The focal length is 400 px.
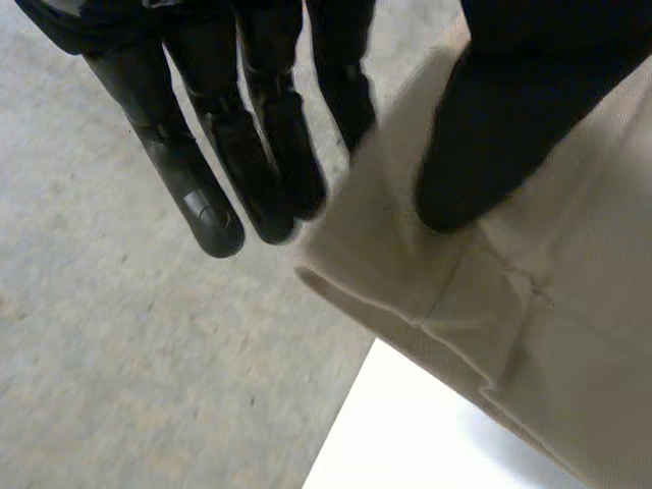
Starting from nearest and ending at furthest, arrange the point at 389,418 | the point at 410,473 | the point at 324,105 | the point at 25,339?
the point at 410,473
the point at 389,418
the point at 25,339
the point at 324,105

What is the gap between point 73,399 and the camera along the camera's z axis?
44.2 centimetres

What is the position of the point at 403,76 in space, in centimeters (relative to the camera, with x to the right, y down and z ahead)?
(11.3, -25.1, 58.5)

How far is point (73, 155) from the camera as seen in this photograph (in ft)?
1.584

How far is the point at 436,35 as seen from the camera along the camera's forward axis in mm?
609

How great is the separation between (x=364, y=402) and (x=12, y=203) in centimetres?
46.2

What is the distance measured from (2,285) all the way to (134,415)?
20.9 centimetres

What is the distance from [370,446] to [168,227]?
0.338m

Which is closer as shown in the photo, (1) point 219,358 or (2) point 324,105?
(1) point 219,358

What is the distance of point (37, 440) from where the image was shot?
43.0 centimetres

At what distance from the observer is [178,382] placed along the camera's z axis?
0.465 m

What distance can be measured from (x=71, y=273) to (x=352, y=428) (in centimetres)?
36.4

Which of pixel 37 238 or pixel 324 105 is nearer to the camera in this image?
pixel 37 238

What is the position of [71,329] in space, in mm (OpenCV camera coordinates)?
(-291, 93, 453)

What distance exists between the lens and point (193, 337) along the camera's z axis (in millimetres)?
476

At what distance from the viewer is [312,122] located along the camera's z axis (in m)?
0.549

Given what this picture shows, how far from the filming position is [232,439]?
0.467 meters

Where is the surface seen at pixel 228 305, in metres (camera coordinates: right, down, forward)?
(-0.120, 0.070, 0.490)

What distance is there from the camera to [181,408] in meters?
0.462

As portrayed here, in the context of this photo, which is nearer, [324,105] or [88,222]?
[88,222]

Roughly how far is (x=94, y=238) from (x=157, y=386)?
0.622 ft

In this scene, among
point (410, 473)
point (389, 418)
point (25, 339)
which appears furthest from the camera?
point (25, 339)

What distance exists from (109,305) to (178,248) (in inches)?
4.00
